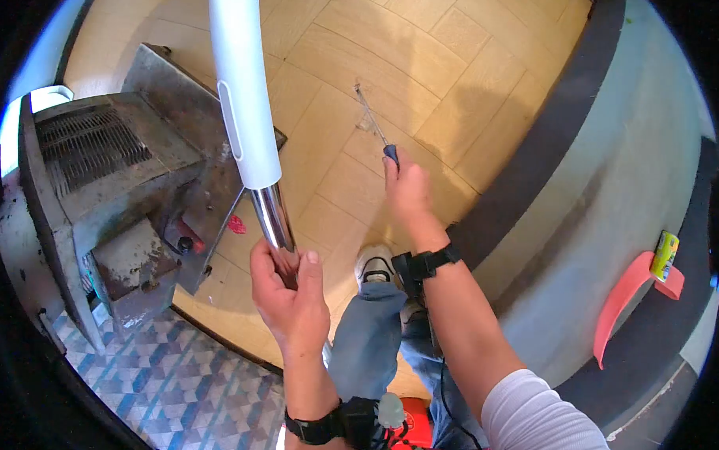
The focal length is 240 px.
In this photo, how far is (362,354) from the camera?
376 mm

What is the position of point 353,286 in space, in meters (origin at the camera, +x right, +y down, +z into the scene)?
(-0.016, 0.174, 0.675)

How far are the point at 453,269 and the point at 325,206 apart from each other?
37.5 cm

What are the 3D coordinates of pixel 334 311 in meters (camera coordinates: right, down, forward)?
(-0.079, 0.271, 0.721)

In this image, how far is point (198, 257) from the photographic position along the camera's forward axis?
1.761 ft

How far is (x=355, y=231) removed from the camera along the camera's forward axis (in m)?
0.615

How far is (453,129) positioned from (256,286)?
1.663 feet

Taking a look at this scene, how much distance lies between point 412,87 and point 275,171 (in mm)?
447

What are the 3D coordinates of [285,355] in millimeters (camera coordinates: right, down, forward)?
(-71, 125, 200)

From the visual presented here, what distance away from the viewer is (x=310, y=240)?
637mm

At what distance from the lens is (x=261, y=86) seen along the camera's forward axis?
0.115m

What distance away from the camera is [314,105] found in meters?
0.494

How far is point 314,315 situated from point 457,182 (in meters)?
0.474

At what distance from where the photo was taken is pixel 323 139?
20.76 inches

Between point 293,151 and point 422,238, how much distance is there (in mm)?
373

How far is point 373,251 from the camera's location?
59.5cm

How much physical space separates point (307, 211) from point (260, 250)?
0.408 metres

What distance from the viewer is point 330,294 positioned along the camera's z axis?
2.270ft
